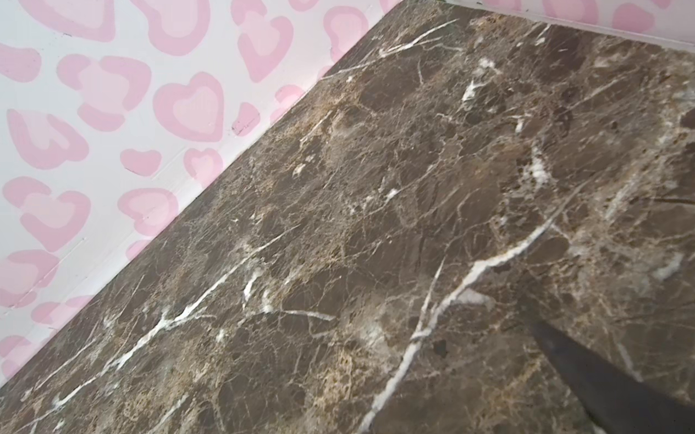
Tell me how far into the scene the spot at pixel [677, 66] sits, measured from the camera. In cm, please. 23 cm
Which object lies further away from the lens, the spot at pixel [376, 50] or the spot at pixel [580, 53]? the spot at pixel [376, 50]
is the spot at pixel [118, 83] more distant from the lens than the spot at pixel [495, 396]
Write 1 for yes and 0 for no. 1
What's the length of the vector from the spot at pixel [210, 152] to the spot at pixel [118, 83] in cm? 11 cm
